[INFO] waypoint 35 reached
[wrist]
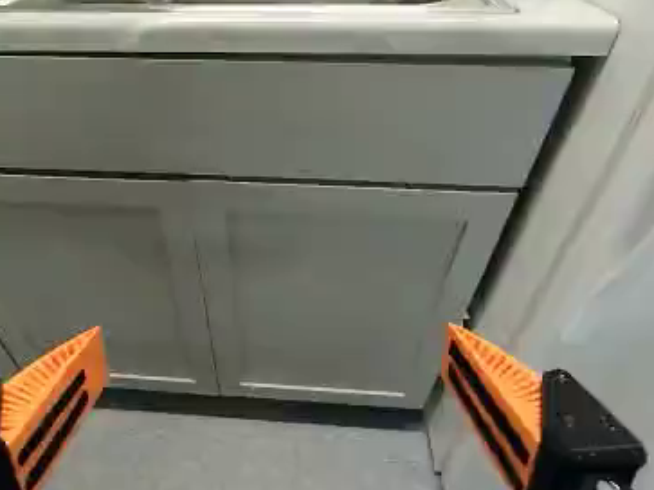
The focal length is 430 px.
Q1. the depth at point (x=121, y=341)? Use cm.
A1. Around 80.8 centimetres.

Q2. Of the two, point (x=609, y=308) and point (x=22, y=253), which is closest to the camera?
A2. point (x=609, y=308)

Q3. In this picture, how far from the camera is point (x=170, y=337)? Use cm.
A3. I'd estimate 80.3 centimetres.

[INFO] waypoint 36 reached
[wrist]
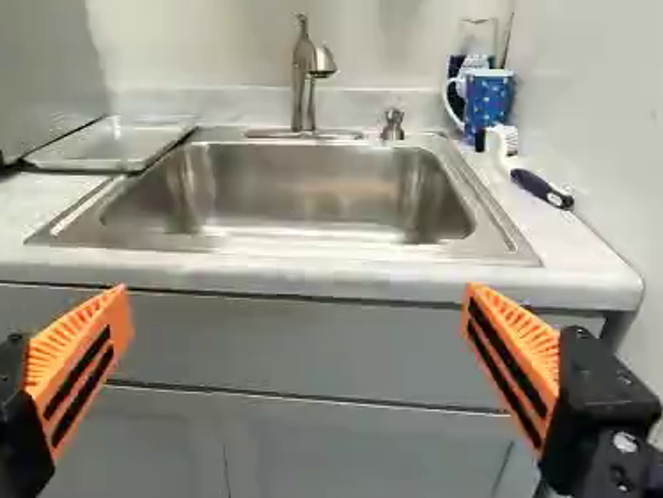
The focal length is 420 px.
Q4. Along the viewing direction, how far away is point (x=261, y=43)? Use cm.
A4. 90.7 centimetres.

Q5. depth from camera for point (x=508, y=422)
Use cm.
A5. That's 58.7 centimetres.

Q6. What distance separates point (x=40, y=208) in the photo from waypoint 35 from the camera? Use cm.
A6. Somewhere near 59.2 centimetres.

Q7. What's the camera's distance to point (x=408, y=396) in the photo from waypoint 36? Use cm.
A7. Point (x=408, y=396) in the photo from waypoint 36 sits about 57.0 centimetres away.

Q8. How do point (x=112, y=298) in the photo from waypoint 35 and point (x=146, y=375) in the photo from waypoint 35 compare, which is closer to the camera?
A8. Looks like point (x=112, y=298) in the photo from waypoint 35.

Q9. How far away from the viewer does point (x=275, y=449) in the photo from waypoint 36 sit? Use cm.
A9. Depth: 63.4 centimetres.

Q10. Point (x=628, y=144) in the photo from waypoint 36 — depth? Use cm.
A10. That's 50.0 centimetres.

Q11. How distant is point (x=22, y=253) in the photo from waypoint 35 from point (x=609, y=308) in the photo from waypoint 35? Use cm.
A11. It comes to 83.1 centimetres.

